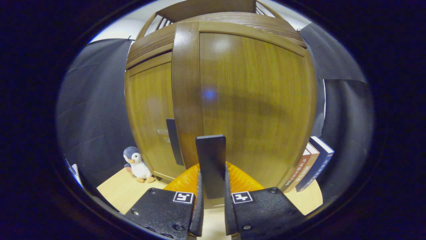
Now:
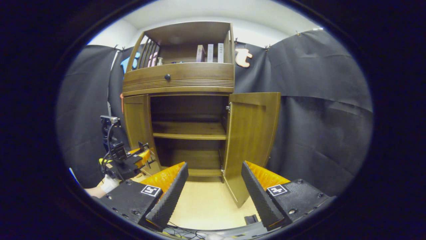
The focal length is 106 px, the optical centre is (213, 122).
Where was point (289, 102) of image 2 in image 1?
[344, 86]
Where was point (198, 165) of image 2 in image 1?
hidden
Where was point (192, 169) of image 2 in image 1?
hidden
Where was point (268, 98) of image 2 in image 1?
moved
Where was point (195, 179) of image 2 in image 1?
hidden
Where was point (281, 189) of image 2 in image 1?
on the gripper
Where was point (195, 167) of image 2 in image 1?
hidden
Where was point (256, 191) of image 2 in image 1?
on the gripper
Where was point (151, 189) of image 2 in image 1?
on the gripper
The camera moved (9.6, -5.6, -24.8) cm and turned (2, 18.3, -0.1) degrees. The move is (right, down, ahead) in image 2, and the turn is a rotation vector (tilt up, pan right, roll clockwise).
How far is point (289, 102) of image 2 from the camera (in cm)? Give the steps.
Match in image 1: (344, 86)
Lens distortion: too large to triangulate
Depth by eye ≈ 72.5 cm
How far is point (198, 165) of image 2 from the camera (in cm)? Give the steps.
Match in image 1: hidden, so can't triangulate
Depth by eye ≈ 66.5 cm
